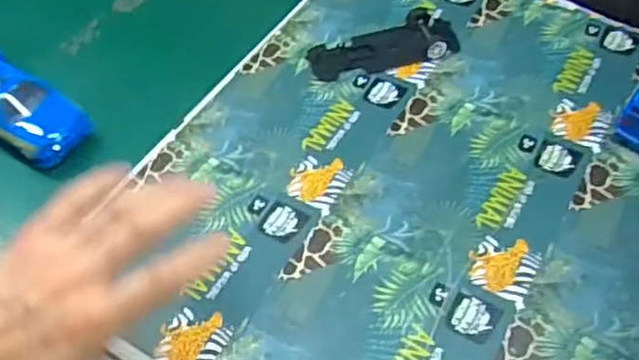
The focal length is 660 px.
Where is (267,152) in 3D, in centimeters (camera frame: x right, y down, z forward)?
(-3.9, -2.1, 49.8)

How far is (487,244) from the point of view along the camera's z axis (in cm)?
43.6

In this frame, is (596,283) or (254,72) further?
(254,72)

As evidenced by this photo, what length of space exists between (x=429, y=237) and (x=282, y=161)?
0.124 metres

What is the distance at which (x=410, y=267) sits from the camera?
426 millimetres

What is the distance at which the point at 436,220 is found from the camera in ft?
1.474

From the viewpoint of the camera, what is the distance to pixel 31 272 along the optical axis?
34.2cm

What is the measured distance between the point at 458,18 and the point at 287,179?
9.05 inches

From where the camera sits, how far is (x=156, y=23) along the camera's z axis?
61.6cm

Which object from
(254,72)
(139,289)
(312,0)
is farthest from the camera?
(312,0)

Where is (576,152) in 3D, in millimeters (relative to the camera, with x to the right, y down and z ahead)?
(187, -20, 482)

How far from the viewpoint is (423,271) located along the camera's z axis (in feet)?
1.392

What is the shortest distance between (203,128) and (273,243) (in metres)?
0.126

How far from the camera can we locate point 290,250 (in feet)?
1.448

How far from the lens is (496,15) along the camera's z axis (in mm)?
585

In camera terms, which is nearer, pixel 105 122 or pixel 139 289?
pixel 139 289

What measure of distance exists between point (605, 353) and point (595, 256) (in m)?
0.067

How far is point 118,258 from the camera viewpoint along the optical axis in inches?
13.60

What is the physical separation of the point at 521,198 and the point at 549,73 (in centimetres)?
13.5

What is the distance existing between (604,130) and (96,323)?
37.8 centimetres

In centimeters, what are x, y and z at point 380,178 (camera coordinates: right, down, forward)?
(4.4, -0.1, 47.6)

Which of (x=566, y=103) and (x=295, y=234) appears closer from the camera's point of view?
(x=295, y=234)

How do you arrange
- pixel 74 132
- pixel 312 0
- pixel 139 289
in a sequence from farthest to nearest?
1. pixel 312 0
2. pixel 74 132
3. pixel 139 289
